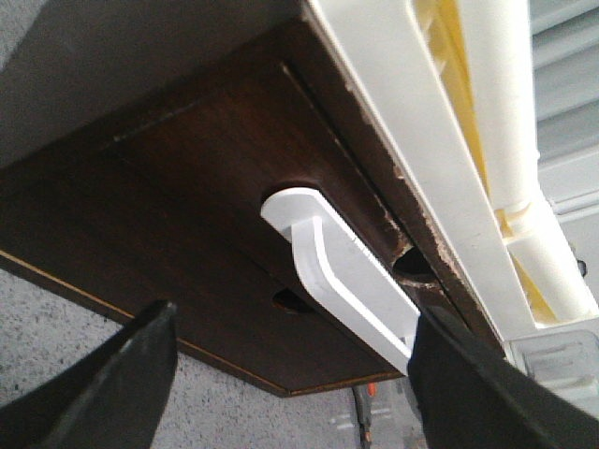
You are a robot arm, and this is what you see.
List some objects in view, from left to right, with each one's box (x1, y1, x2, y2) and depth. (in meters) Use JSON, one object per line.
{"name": "dark brown wooden board", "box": [0, 22, 490, 396], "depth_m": 0.199}
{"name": "white plastic bracket", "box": [261, 187, 419, 373], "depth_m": 0.234}
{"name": "white plastic pipe", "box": [459, 0, 539, 210], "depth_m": 0.159}
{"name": "white plastic pipe", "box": [505, 197, 599, 321], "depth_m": 0.257}

